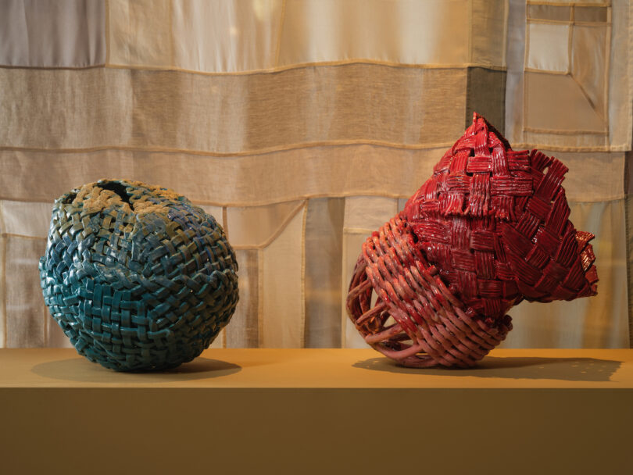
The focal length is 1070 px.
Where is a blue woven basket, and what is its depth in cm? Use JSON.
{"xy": [137, 276], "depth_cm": 202.9}
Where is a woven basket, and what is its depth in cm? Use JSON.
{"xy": [469, 255], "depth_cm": 206.0}
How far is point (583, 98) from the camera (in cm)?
269.2
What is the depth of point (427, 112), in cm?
267.8
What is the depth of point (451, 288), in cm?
207.3
